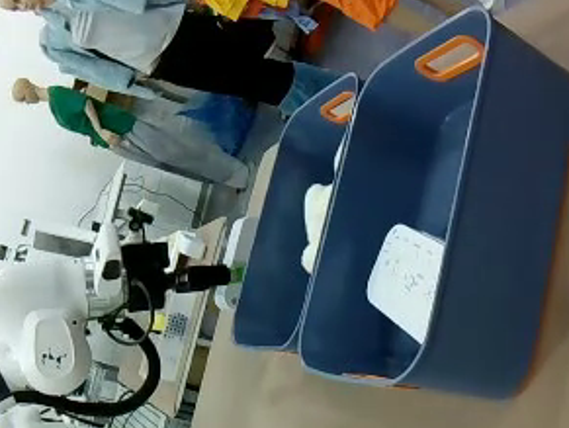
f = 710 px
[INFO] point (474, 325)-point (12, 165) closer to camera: point (474, 325)
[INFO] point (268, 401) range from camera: 85.2 cm
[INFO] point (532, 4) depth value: 59.6 cm
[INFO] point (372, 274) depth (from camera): 58.0 cm
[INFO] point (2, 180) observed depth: 447.0 cm
